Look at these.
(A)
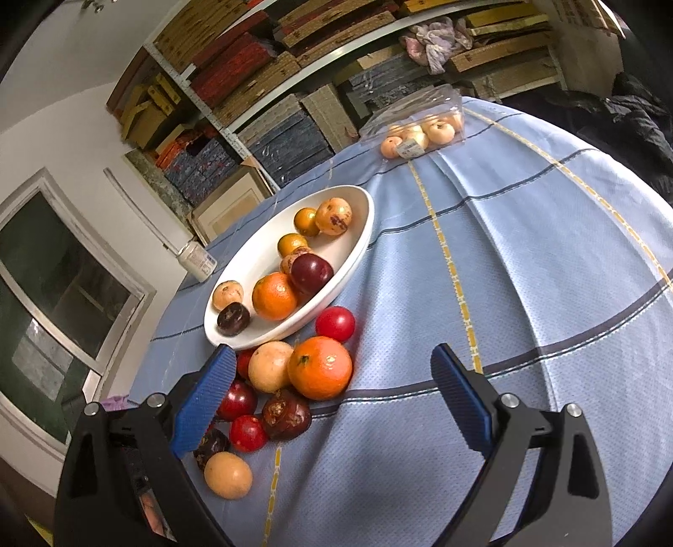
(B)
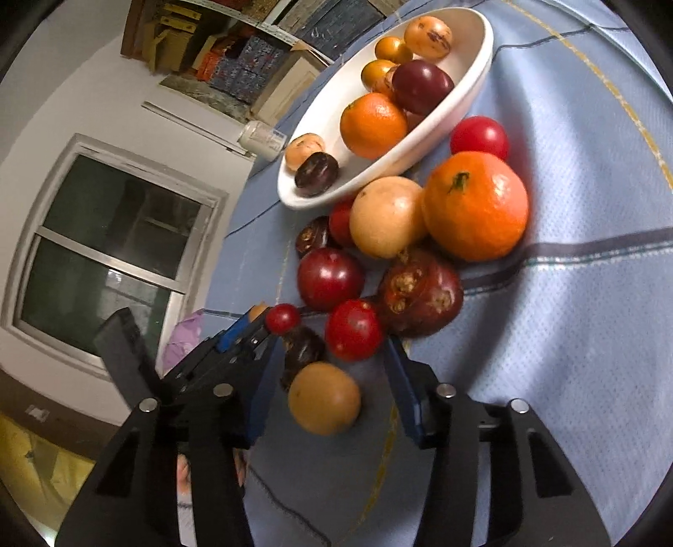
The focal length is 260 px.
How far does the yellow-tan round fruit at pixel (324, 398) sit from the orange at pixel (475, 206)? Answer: roughly 4.3 in
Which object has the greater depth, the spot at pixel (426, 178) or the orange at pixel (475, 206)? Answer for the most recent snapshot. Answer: the spot at pixel (426, 178)
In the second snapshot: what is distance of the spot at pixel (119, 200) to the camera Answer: roughly 41.2 in
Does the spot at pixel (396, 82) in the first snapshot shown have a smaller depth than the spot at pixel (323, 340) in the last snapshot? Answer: no
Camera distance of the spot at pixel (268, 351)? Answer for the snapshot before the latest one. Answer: roughly 7.6 in
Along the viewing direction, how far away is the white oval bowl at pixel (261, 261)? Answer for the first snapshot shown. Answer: roughly 15.3 in
